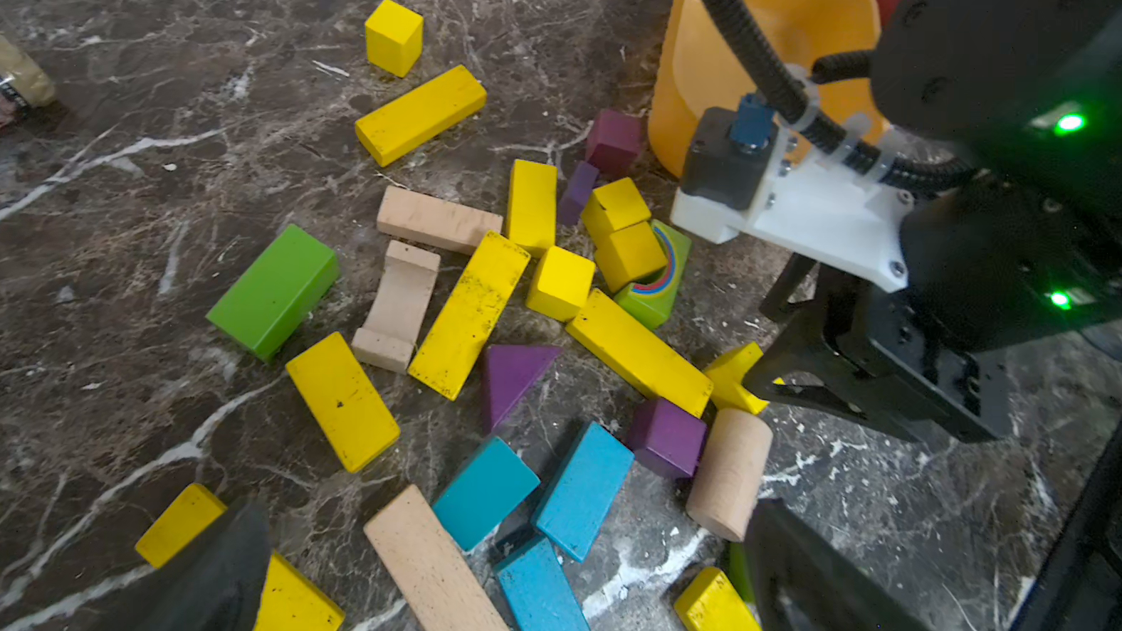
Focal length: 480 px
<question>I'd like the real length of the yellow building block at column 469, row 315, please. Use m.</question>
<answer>close to 0.089 m</answer>
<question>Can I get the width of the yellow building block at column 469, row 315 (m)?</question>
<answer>Best guess: 0.030 m.</answer>
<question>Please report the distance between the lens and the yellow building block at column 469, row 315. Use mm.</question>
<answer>Around 268 mm.</answer>
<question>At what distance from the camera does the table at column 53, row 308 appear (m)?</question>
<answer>It's 0.245 m away.</answer>
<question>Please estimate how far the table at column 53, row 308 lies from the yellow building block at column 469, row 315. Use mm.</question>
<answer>It comes to 213 mm.</answer>
